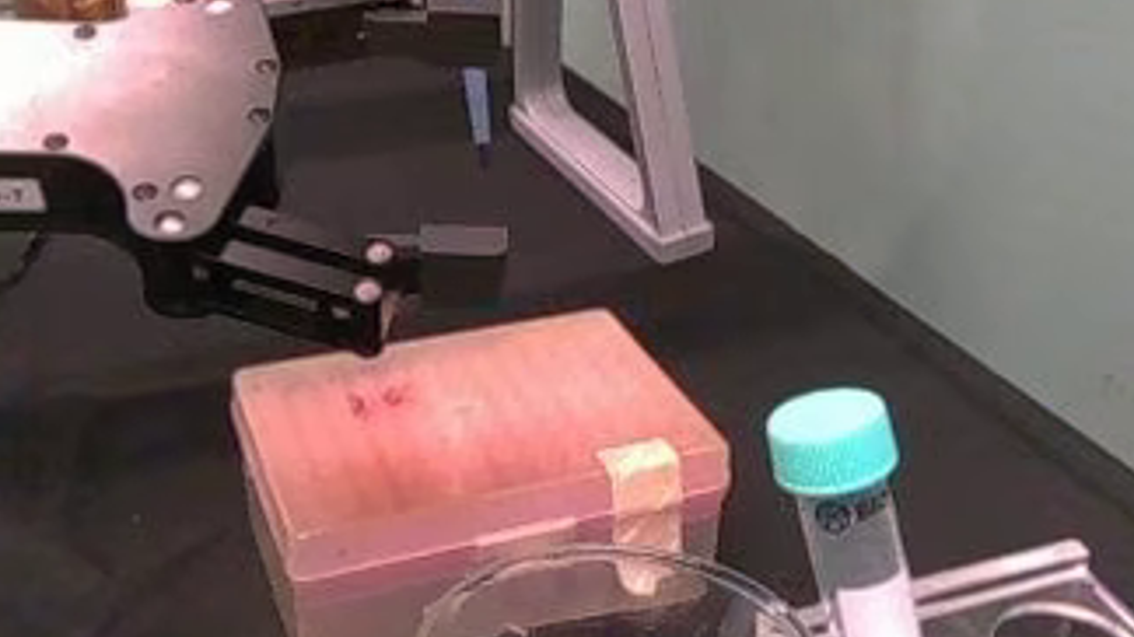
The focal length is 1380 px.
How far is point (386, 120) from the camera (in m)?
0.705
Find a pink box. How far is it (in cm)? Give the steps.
Location: (414, 463)
Endpoints: (259, 545), (714, 431)
Apparent size = √((714 − 259)² + (545 − 431)²) = 469 px
Actual size ≈ 11.9 cm
Distance = focal length × actual size ÷ apparent size = 1380 × 11.9 ÷ 469 = 35.0 cm
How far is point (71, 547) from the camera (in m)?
0.395
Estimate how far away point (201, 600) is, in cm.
37.6
